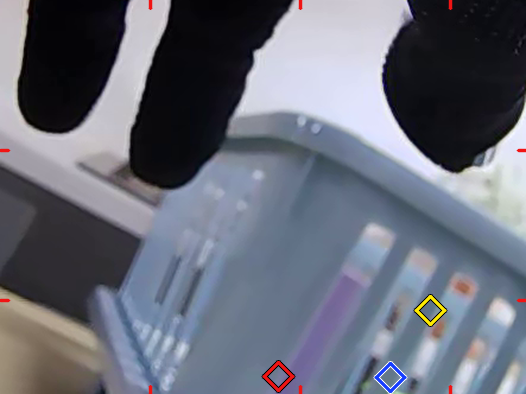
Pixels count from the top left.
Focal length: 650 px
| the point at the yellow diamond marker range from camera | 26 centimetres |
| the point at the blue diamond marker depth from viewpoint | 26 centimetres |
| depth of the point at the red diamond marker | 25 centimetres |
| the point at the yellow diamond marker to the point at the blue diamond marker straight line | 3 centimetres |
